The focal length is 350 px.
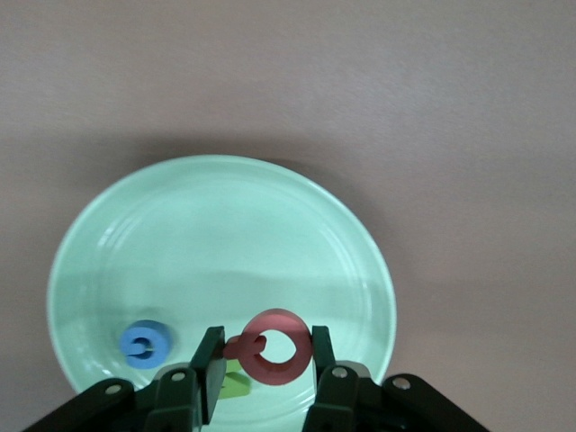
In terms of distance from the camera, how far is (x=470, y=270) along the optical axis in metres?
0.22

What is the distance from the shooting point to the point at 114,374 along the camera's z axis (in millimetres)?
220

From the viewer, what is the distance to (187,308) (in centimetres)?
21.9

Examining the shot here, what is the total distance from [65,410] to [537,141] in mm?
248

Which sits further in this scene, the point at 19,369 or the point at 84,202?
the point at 19,369

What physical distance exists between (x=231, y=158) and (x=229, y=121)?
0.03m

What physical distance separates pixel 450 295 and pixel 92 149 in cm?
23.5

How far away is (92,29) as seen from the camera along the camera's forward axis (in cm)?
18.5

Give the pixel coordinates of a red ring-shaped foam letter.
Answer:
[272,346]

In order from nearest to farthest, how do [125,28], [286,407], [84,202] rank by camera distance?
[125,28], [84,202], [286,407]

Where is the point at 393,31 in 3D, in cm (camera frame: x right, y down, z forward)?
(5.5, -9.9, 18.4)

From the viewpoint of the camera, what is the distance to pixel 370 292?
0.670ft

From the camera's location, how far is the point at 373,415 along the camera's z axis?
103 mm

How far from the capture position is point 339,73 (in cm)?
18.9

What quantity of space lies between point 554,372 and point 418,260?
126mm

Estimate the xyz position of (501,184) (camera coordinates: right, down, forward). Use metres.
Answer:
(0.124, -0.019, 0.203)

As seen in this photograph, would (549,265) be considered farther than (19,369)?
No

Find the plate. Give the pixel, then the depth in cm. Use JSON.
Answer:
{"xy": [216, 243], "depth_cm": 20.8}

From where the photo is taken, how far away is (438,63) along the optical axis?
18.7 centimetres
